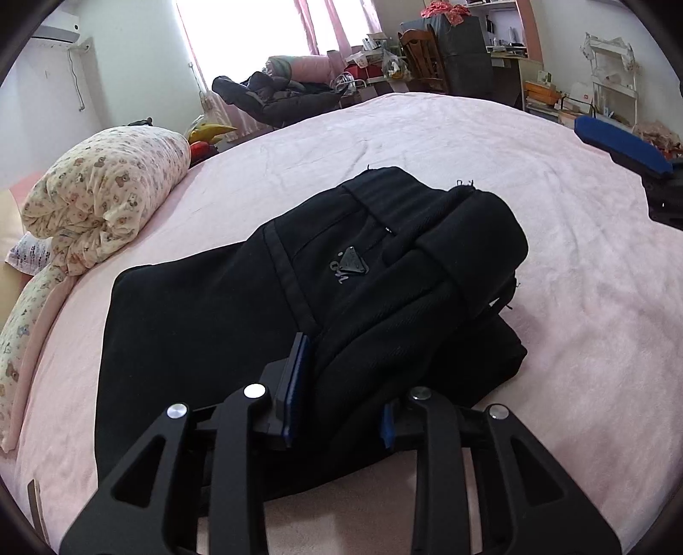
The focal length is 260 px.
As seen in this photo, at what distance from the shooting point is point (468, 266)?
3.49 inches

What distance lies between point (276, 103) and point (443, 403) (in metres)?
1.646

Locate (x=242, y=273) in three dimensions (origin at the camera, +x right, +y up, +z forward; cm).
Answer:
(-7.1, 0.4, 18.0)

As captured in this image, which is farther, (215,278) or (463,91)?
(463,91)

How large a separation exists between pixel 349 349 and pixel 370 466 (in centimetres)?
7.6

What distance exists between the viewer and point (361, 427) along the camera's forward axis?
8.2 centimetres

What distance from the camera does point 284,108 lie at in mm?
1279

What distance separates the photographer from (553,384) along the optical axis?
106 mm

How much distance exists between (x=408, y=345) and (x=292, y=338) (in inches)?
2.84

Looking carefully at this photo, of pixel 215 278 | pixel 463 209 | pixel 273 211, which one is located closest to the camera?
pixel 463 209

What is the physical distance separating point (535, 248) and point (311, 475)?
0.237 m

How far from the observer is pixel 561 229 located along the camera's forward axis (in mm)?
192

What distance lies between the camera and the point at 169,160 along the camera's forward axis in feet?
2.245

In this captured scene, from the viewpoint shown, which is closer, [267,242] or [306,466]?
[306,466]

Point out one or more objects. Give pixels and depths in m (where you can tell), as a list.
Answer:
- wooden chair (423,60): 1.301 m
- rolled floral quilt (103,192)
- pink bed (427,141): 0.450 m
- black pants (214,325): 0.155 m

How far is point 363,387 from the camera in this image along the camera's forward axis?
0.083 metres

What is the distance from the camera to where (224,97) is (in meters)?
1.263

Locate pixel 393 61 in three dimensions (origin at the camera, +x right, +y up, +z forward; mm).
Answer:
(405, 1676, 1470)
